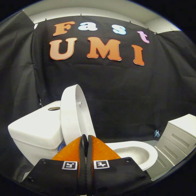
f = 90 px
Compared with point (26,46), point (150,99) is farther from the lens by 43.2 centimetres.
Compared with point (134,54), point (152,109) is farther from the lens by 18.5 centimetres.
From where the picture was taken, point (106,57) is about 86.5 centimetres away.
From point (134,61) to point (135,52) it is 15.5 centimetres.
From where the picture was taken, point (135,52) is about 89.0 centimetres away.
